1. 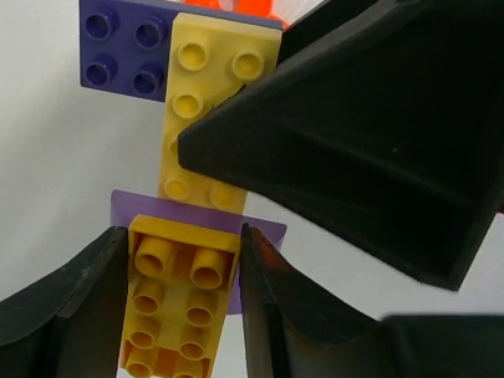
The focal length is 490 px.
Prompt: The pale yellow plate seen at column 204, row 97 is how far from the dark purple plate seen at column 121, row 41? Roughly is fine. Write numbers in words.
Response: three centimetres

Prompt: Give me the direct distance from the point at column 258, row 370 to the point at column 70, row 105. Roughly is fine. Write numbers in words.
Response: twenty-two centimetres

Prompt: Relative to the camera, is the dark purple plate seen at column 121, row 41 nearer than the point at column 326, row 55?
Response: nope

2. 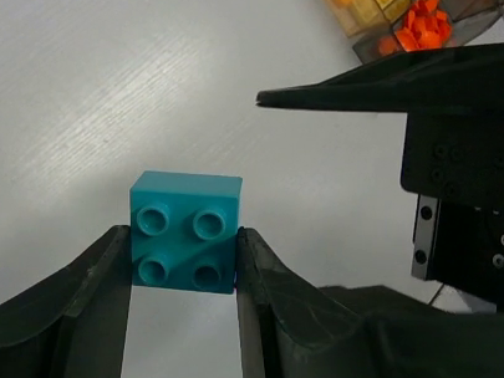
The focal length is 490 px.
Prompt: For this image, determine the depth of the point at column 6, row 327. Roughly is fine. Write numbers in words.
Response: seven centimetres

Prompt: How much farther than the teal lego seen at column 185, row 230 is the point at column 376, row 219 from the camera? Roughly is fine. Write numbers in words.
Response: forty-three centimetres

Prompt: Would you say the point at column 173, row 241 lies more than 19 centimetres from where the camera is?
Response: nope

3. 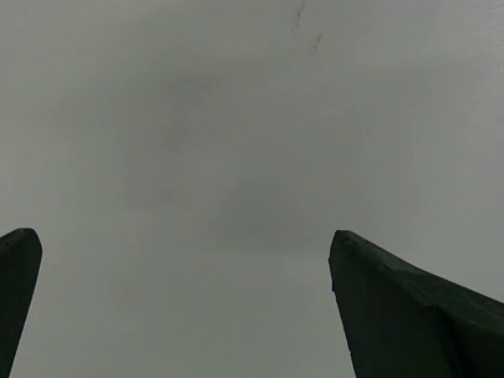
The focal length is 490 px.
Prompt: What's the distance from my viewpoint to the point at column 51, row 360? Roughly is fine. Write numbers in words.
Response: forty-one centimetres

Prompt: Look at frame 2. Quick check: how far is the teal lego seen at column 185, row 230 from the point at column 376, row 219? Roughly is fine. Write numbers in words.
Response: forty-five centimetres

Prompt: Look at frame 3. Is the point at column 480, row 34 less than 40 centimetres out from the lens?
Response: yep

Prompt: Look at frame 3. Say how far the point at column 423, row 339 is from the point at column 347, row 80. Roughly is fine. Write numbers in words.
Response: eighteen centimetres

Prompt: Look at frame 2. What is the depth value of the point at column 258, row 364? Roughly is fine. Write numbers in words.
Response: nine centimetres

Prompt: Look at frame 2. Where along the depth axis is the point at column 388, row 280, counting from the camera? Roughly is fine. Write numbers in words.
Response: fifty-seven centimetres

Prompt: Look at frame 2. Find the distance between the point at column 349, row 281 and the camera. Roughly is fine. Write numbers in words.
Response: fifty-four centimetres

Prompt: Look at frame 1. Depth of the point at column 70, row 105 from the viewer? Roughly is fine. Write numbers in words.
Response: twenty-eight centimetres

